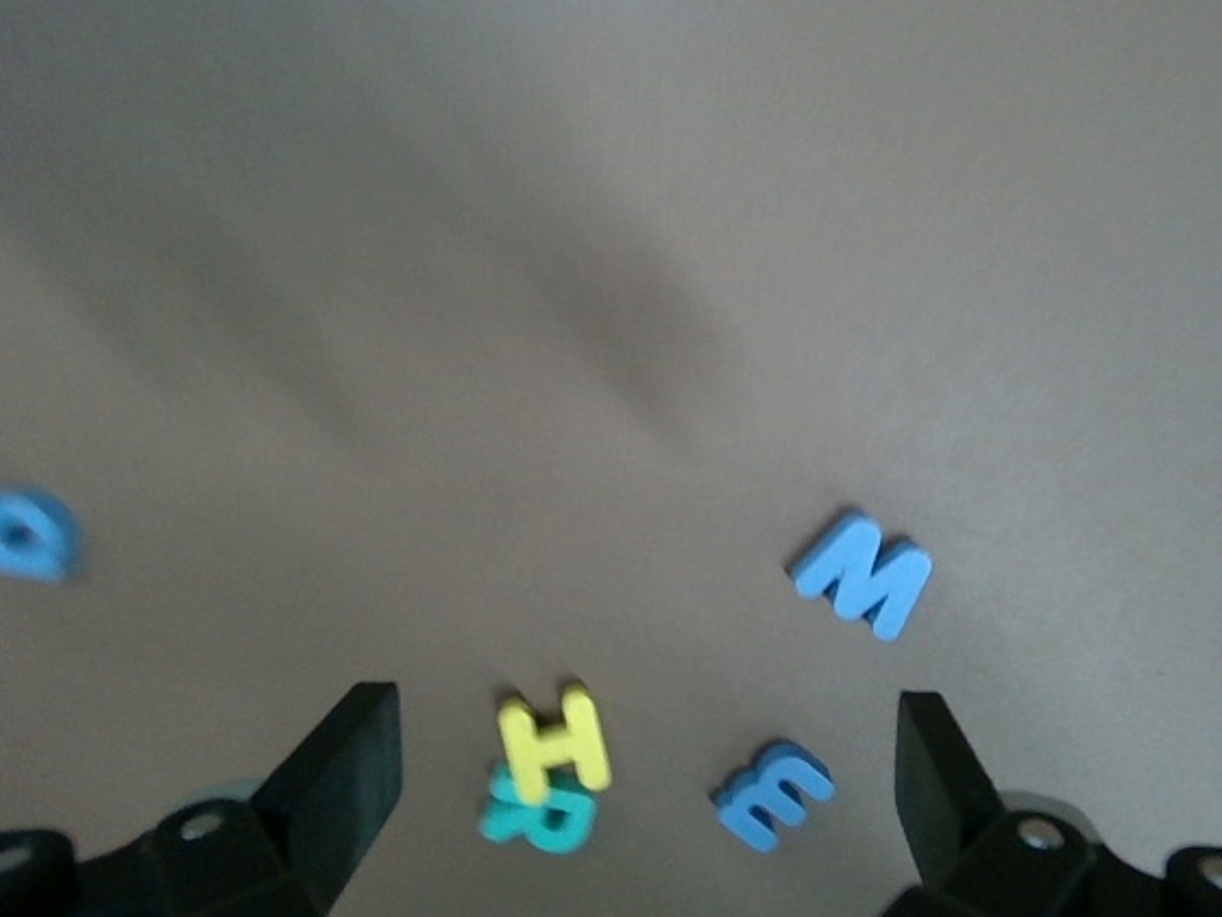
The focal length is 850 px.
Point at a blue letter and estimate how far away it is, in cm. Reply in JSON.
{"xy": [874, 587], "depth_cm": 26.2}
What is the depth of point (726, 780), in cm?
28.6
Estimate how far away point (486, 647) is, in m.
0.27
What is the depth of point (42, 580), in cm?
26.0
